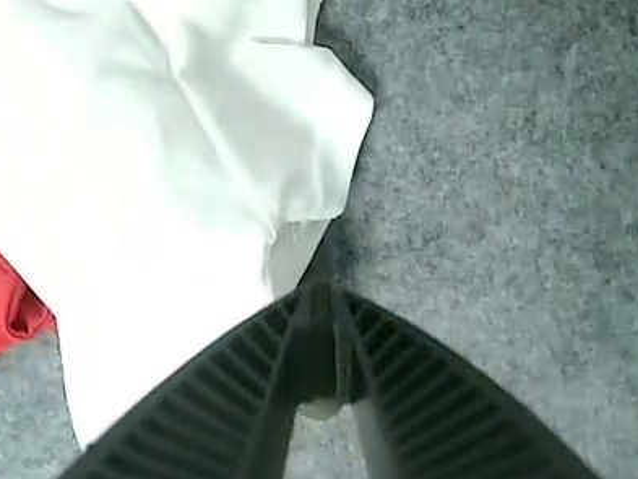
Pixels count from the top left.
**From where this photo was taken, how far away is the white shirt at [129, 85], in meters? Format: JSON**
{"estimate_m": 0.198}

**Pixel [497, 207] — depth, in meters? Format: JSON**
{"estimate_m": 0.255}

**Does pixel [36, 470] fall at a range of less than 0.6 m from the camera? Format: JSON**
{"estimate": true}

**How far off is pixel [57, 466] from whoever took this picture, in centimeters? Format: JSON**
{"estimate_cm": 30.4}

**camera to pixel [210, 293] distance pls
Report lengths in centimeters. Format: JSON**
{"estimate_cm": 21.0}

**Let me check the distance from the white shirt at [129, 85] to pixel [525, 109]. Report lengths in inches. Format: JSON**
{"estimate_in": 5.2}

